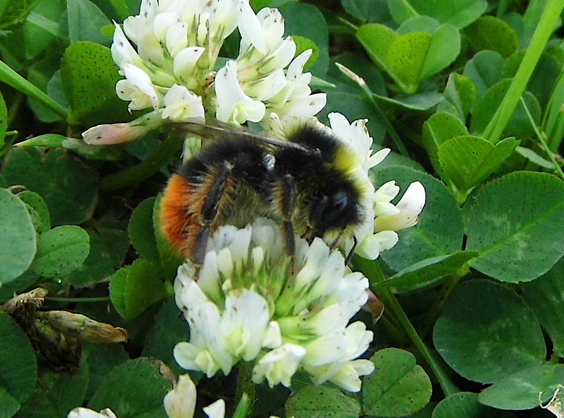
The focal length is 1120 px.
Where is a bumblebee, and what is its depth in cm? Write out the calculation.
Location: (260, 186)
Opposite edges: (163, 196), (356, 179)
Span in pixels = √((356 - 163)² + (196 - 179)²) = 194 px
Actual span ≈ 1.6 cm
Distance = focal length × actual span / span in pixels = 1120 × 1.6 / 194 = 9.2 cm
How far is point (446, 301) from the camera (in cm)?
11.0
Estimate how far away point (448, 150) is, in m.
0.110
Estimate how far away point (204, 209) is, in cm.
9.1
